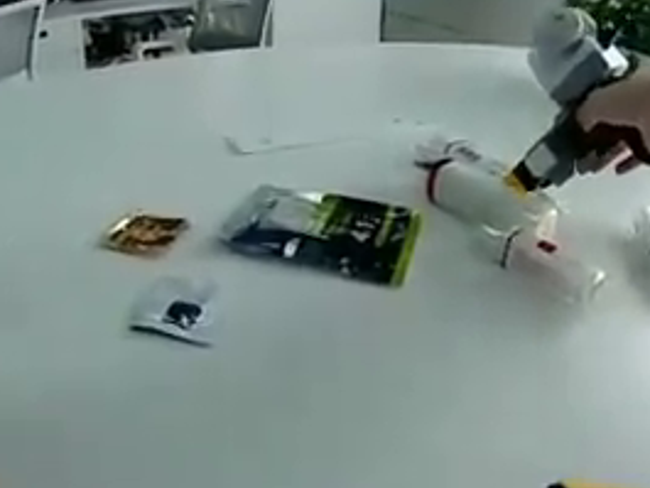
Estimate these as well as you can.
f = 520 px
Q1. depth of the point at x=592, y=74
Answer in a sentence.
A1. It's about 37.5 centimeters away.

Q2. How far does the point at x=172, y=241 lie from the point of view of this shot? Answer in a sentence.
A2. The camera is 42.1 centimeters from the point at x=172, y=241.

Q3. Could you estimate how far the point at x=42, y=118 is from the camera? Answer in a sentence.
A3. I'd estimate 70.4 centimeters.

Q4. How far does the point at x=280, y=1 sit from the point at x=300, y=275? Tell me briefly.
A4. roughly 273.2 centimeters

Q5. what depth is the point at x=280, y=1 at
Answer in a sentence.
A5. Its depth is about 271.9 centimeters.

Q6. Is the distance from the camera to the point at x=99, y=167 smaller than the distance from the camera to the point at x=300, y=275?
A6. no

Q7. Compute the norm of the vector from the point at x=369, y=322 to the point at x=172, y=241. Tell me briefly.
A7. 18.2 centimeters or so.

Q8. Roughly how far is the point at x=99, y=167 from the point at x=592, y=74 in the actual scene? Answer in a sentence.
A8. It comes to 51.6 centimeters.

